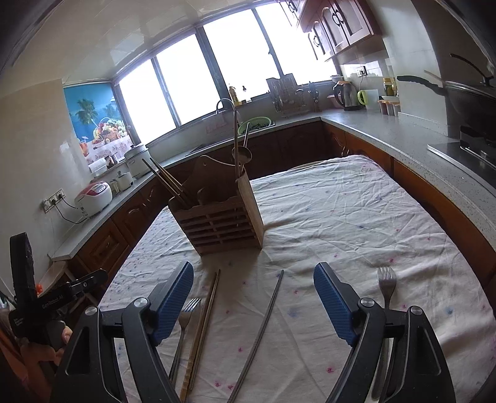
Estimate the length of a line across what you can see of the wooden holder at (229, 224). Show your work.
True span ≈ 18.6 cm
Edge pixels: (198, 160), (227, 250)
Span in the image = √((227 - 198)² + (250 - 160)²) = 95 px
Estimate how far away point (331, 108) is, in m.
1.436
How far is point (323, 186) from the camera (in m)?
0.471
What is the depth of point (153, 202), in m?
1.423
